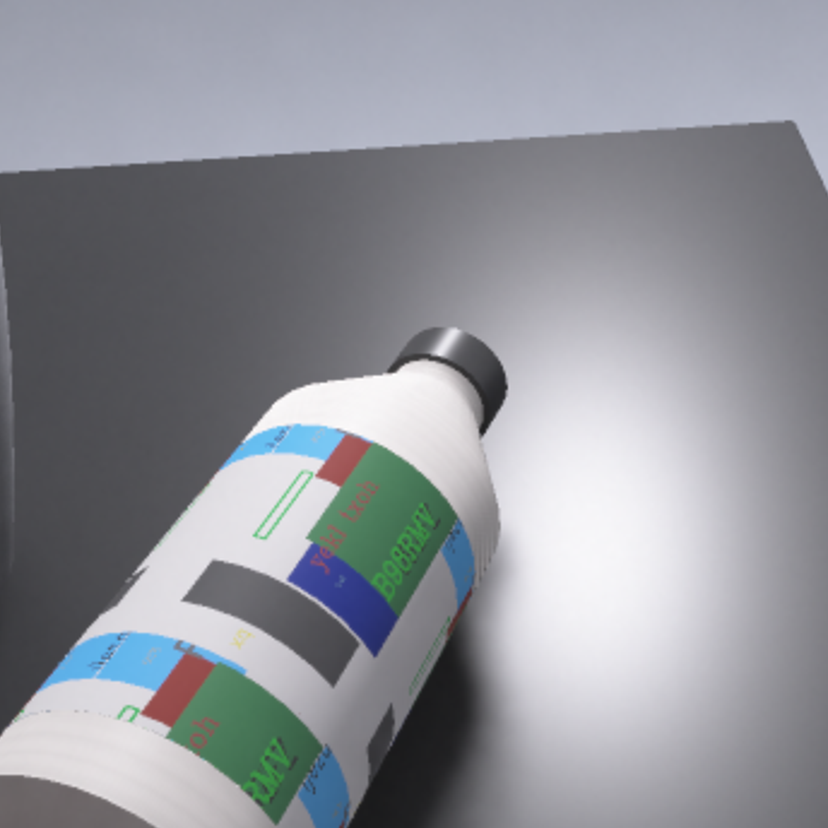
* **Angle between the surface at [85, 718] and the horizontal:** 7°
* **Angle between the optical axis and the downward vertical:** 55°
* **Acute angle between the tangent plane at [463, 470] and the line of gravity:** 33°
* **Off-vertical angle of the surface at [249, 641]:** 66°
